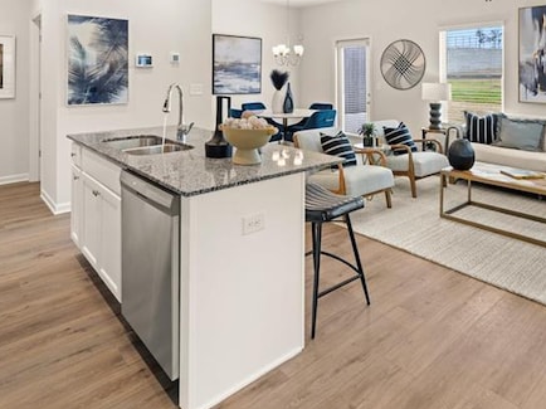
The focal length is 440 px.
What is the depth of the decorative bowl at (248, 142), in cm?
207.8
